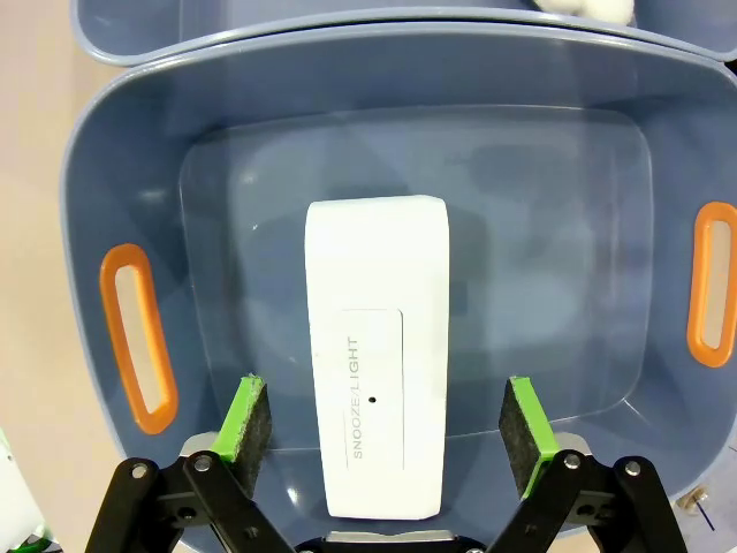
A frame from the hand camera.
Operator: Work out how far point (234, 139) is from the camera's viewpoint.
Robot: 19.8 cm
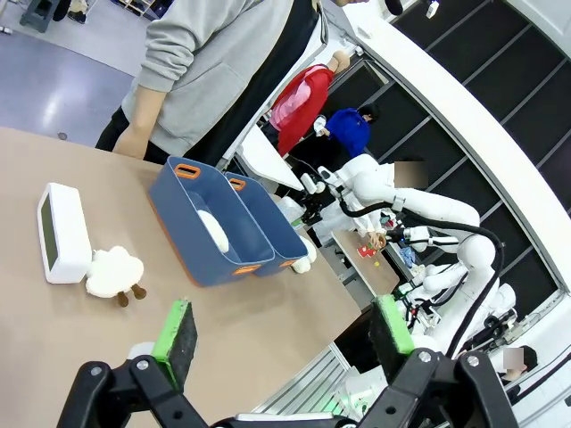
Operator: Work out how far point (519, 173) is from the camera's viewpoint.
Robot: 326.8 cm
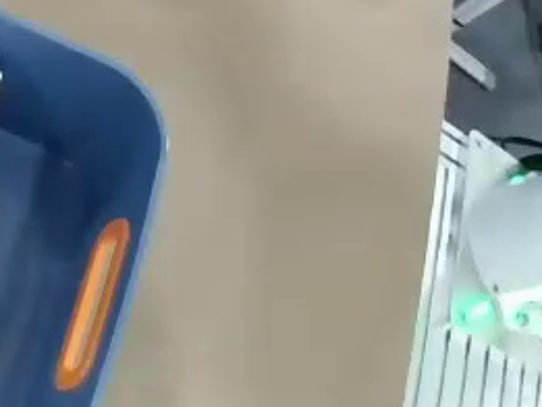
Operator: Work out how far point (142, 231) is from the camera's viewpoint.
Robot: 31.6 cm
